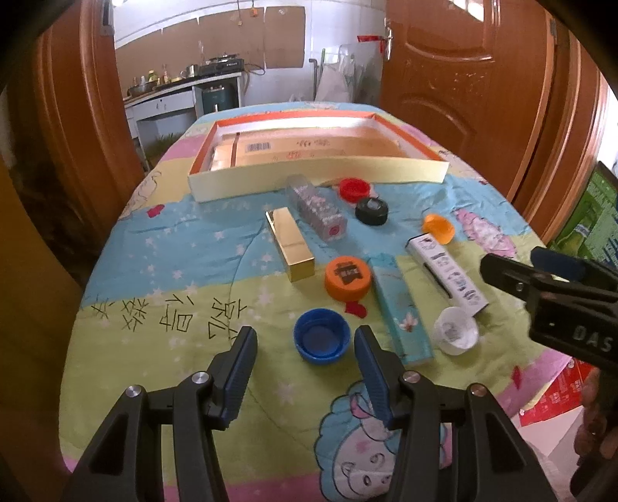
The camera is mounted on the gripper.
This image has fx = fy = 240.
Query: How far does the camera sit from the black cap at (372, 211)?
A. 316 mm B. 194 mm
Result: B
Query: Can you estimate how far the labelled orange cap at (347, 278) is from point (259, 134)?
A. 1378 mm B. 323 mm C. 667 mm D. 156 mm
Result: B
Query: I need to know if the upturned blue cap at (322, 340) is closer than 200 mm to the camera.
A. No B. Yes
Result: B
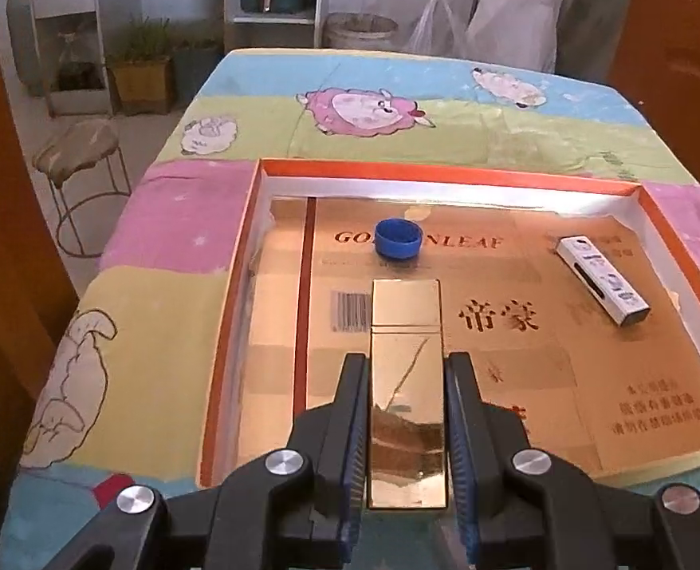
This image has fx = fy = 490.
Query: How far does the camera sit from the small white box at (603, 280)?
A. 144 mm B. 285 mm
Result: B
Query: Can you estimate how far the small white box at (603, 280) is from the shiny gold box at (407, 386)?
A. 105 mm B. 22 mm C. 48 mm D. 227 mm
Result: D
Query: I need to know if the blue cap at (399, 239) is closer than 600 mm to the camera.
A. Yes B. No
Result: A
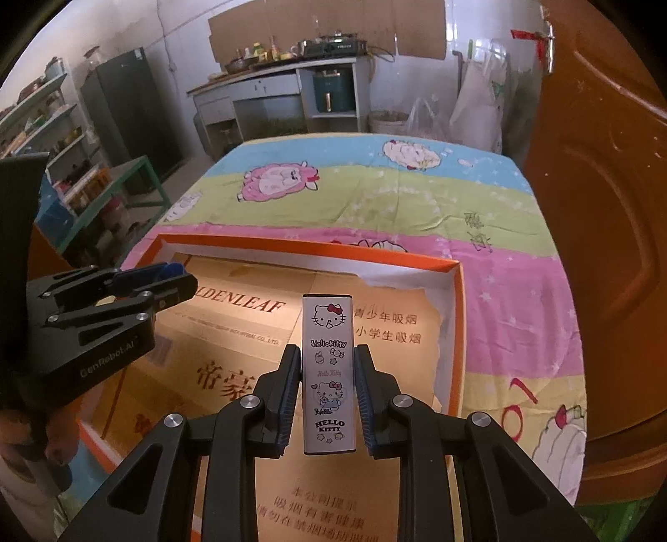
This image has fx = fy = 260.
Query: How far does the camera sit from the slim white Hello Kitty case at (328, 375)?
A. 114 mm B. 443 mm C. 225 mm
Result: A
Query: Can you estimate how far the slim white Hello Kitty case at (328, 375) is from point (259, 390)?
A. 4 mm B. 37 mm C. 8 mm D. 17 mm
Result: B
Query: I need to know if point (259, 390) is closer than 50 mm to the camera.
A. No B. Yes
Result: A
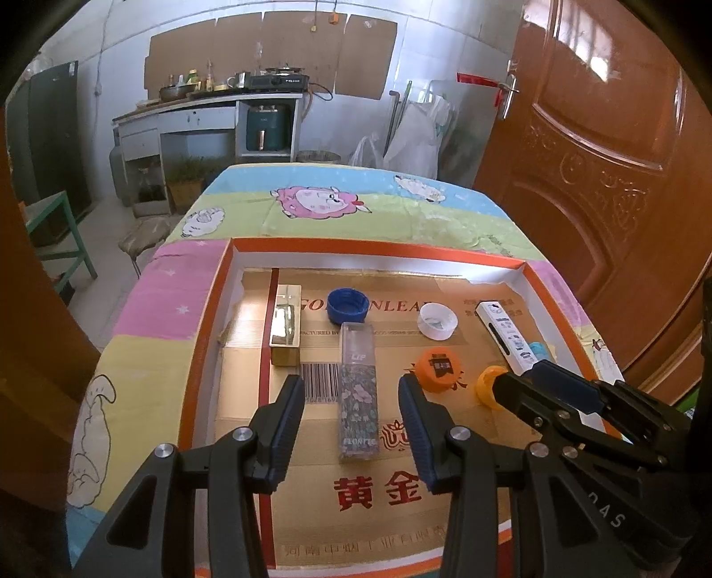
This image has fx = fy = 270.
Query: How far does the camera sit from the long floral lip box at (358, 395)?
A. 288 mm B. 140 mm C. 1217 mm D. 592 mm
Result: B
Query: Can you estimate how far the orange-rimmed cardboard tray at (209, 320) is from the white cap at (438, 322)?
A. 726 mm B. 159 mm C. 438 mm D. 264 mm
Result: B
Query: I need to know if point (304, 89) is closer than 400 mm to the camera.
A. Yes B. No
Result: B
